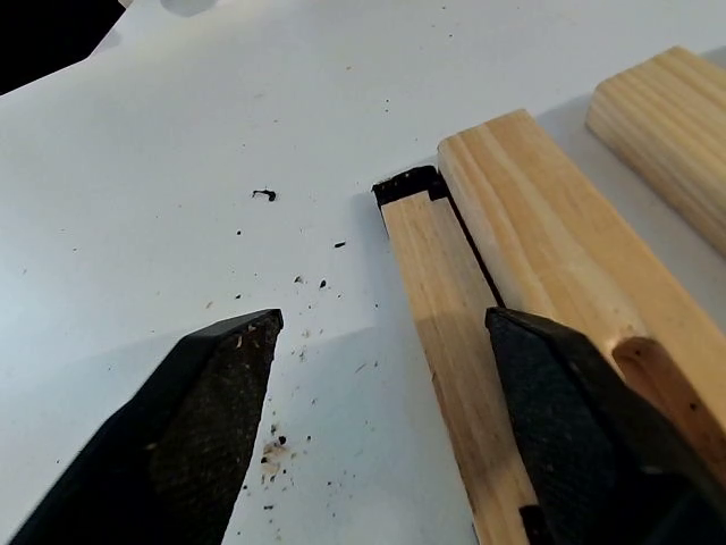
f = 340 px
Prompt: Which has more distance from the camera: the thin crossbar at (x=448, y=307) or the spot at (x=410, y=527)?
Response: The thin crossbar at (x=448, y=307), by depth.

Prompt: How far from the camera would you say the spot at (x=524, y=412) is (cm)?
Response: I'd say 7.8cm.

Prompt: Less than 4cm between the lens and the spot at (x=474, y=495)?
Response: no

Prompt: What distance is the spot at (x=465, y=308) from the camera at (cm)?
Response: I'd estimate 10.7cm.

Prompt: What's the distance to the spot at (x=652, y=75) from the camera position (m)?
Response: The camera is 0.129m from the spot at (x=652, y=75).

